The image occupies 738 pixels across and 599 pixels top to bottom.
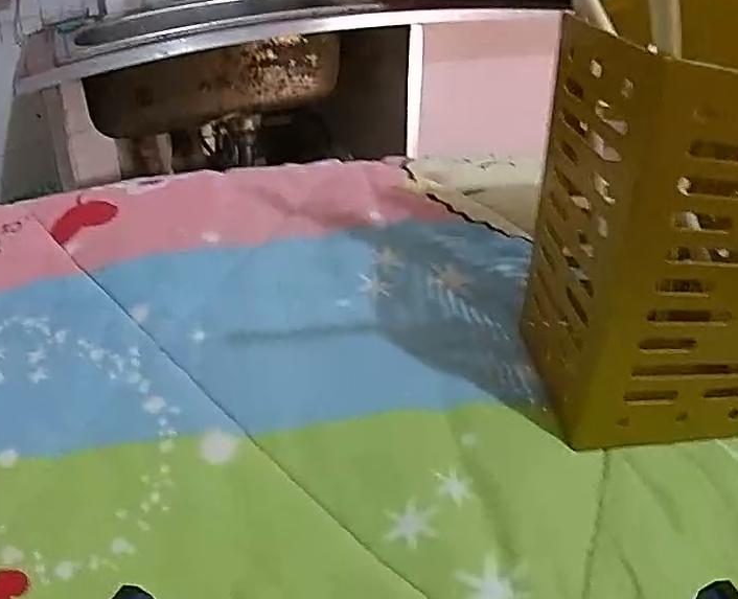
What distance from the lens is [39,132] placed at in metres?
1.316

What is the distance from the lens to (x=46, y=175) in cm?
137.6

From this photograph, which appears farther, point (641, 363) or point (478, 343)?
point (478, 343)

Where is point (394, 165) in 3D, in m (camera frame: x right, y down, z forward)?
(0.014, -0.077, 0.368)

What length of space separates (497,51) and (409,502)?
109.6 cm

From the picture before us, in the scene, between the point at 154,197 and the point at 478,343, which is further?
the point at 154,197

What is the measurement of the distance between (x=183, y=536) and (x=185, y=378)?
0.223ft

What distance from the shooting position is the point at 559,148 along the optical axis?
206 millimetres

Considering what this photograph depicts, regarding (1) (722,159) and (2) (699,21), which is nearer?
(1) (722,159)

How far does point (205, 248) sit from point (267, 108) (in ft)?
2.668

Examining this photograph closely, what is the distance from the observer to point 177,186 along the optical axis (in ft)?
1.156

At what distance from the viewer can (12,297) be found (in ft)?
0.909

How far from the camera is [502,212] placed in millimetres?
318

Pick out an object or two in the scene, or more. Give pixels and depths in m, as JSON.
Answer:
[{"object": "yellow slotted utensil holder", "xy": [736, 268], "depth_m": 0.167}, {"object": "cartoon quilt", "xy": [317, 500], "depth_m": 0.184}, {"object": "sink", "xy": [212, 50], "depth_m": 0.934}]

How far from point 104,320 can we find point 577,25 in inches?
8.29

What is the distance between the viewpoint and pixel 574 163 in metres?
0.195

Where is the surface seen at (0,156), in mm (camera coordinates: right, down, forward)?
(-845, -362, 1297)

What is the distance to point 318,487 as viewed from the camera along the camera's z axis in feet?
0.615
